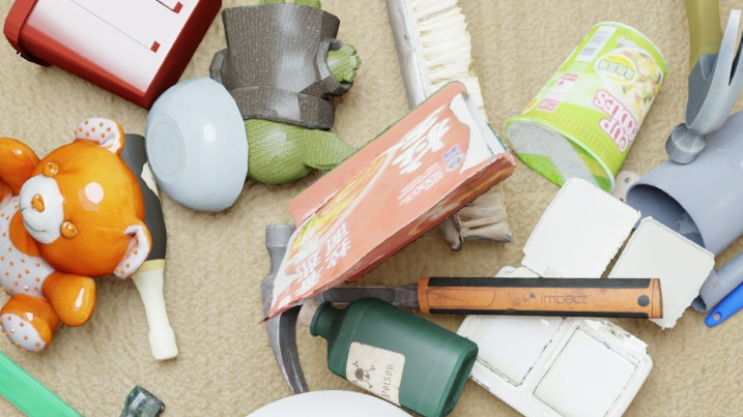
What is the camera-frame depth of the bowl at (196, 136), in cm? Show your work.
Opposite edges: (196, 78), (196, 210)
Actual size across the view ≈ 10.5 cm
Size in pixels = 210 - 78 = 132 px
Focal length ≈ 950 px
Depth = focal length * actual size / size in pixels = 950 * 10.5 / 132 = 75.6 cm
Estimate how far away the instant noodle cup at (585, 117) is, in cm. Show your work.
Opposite edges: (624, 23), (549, 181)
Actual size across the view ≈ 13.7 cm
Size in pixels = sqrt((624 - 549)^2 + (181 - 23)^2) = 175 px
Depth = focal length * actual size / size in pixels = 950 * 13.7 / 175 = 74.4 cm
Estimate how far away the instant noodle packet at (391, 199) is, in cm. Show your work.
Opposite edges: (265, 316), (505, 147)
Actual size across the view ≈ 18.8 cm
Size in pixels = sqrt((505 - 265)^2 + (316 - 147)^2) = 294 px
Depth = focal length * actual size / size in pixels = 950 * 18.8 / 294 = 60.7 cm
